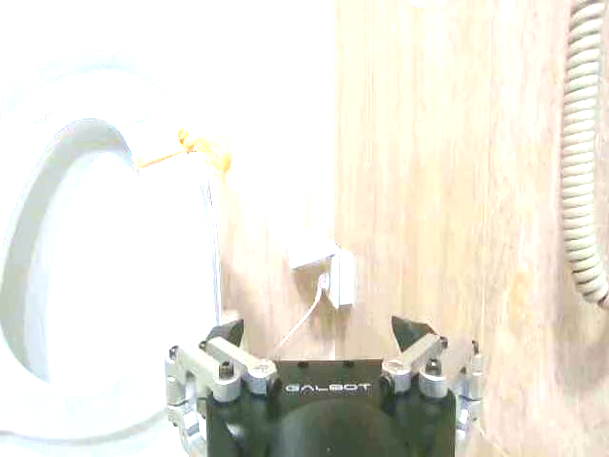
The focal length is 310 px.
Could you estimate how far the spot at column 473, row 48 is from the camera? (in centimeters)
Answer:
about 40.2 cm
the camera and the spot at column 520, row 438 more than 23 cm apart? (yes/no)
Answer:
yes
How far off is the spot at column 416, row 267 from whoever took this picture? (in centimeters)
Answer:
about 55.6 cm
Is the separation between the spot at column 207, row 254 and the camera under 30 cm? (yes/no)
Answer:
no
